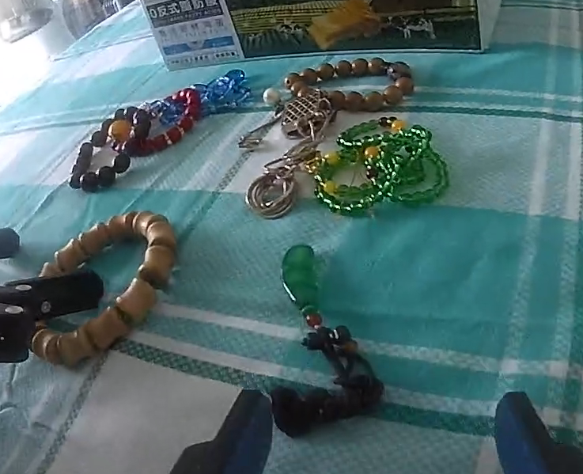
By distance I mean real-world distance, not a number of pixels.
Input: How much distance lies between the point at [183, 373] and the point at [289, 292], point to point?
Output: 5.2 cm
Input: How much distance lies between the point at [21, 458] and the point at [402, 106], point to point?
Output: 26.3 cm
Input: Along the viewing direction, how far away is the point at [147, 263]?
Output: 20.6 cm
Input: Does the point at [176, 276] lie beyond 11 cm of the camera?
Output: yes
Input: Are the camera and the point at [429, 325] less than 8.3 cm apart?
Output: no
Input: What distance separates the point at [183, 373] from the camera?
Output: 17.7 cm
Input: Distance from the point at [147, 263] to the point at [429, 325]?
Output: 12.1 cm
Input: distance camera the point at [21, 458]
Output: 16.9 cm
